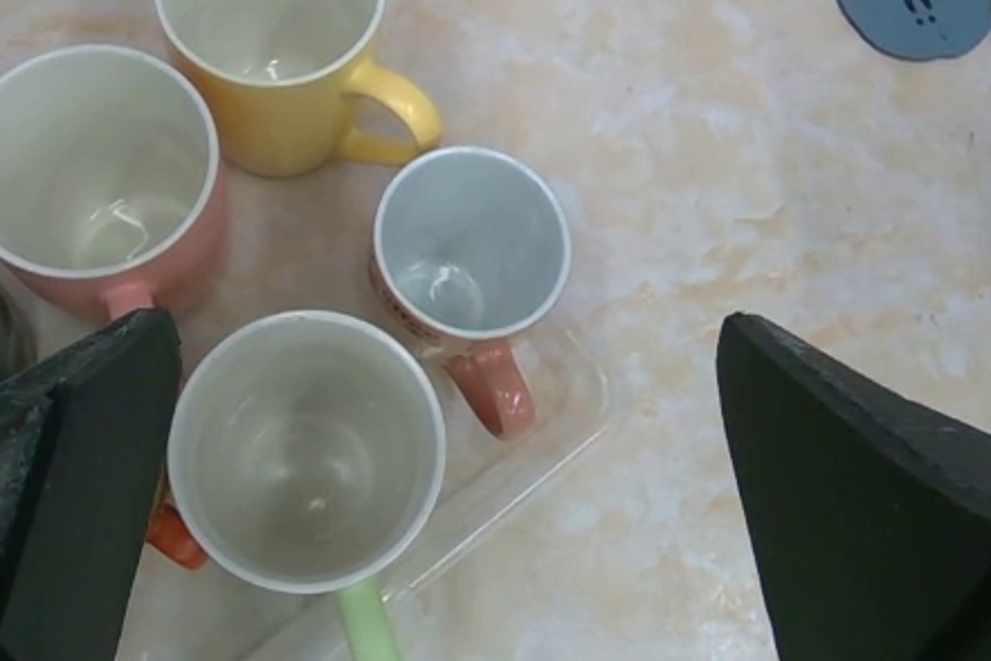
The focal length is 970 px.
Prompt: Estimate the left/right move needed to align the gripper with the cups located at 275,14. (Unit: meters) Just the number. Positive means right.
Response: -0.070

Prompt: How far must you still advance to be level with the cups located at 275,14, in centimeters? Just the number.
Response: 24.6

